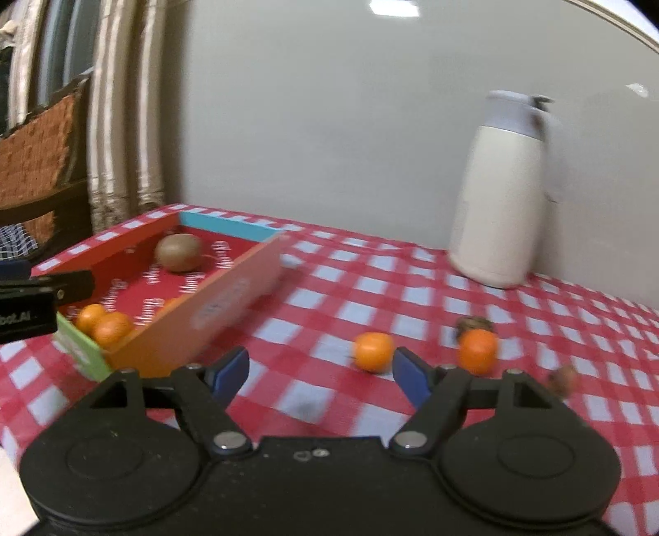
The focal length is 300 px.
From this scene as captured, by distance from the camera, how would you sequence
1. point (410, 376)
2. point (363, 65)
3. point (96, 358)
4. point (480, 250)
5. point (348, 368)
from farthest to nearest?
point (363, 65)
point (480, 250)
point (348, 368)
point (96, 358)
point (410, 376)

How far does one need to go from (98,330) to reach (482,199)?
42.2 centimetres

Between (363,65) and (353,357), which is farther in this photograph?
(363,65)

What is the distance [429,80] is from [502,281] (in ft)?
1.11

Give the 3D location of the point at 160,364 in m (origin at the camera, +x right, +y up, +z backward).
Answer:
(-0.116, -0.061, -0.194)

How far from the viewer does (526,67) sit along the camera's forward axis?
12.77 inches

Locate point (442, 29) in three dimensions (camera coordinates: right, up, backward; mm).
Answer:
(200, 412, -351)

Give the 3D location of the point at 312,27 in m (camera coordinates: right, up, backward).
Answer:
(-0.017, 0.462, -0.421)

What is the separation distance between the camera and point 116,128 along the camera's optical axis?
0.50m

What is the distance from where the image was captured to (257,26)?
1.471 ft

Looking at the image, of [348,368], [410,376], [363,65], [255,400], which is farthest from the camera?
[363,65]

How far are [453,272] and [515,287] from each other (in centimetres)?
9.6

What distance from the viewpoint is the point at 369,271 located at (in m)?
0.39

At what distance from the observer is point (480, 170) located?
1.120 feet

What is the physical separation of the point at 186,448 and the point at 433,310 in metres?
0.31

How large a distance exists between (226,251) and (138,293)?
12.5cm

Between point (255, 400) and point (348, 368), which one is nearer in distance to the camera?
point (255, 400)

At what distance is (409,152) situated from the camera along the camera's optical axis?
469 mm

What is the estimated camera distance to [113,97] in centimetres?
46.4

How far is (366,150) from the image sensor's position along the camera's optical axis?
0.49 m

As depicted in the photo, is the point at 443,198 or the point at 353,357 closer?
the point at 353,357

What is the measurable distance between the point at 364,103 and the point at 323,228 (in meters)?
0.23

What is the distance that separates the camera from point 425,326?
0.965 ft
